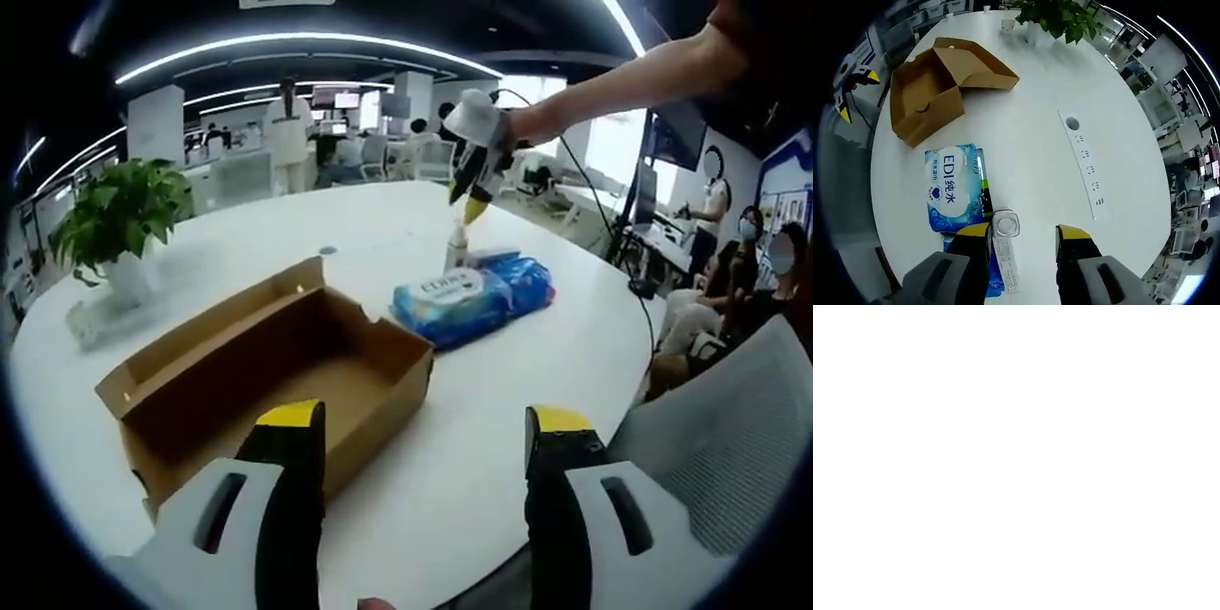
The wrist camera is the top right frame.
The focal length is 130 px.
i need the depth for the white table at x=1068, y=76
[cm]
~39.1cm

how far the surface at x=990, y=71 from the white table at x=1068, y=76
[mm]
~271mm

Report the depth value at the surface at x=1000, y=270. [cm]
~15.9cm

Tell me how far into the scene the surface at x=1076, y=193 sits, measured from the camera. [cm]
~28.2cm

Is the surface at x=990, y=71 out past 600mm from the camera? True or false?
False

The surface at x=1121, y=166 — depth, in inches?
~13.1in

